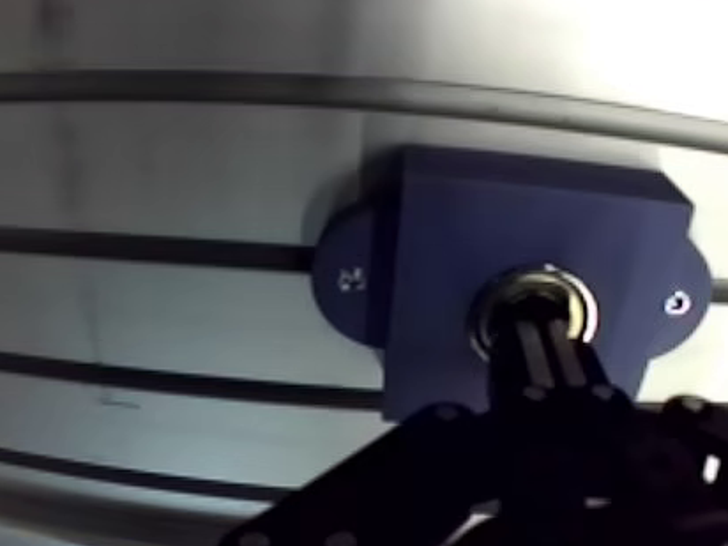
In camera coordinates, the dark blue housing located at (555, 227) has a depth of 16.2 cm.
The camera's distance to the surface at (308, 133) comes out to 17.9 cm.
The metal bearing located at (534, 276) has a depth from the camera of 16.7 cm.
From where the picture was taken, the surface at (211, 539) is about 25.3 cm away.
In this photo, of the slotted table located at (202, 25) and the surface at (105, 315), the one closer to the camera is the slotted table located at (202, 25).
Ranking the surface at (75, 386) and the surface at (681, 462) by depth, the farther comes out as the surface at (75, 386).
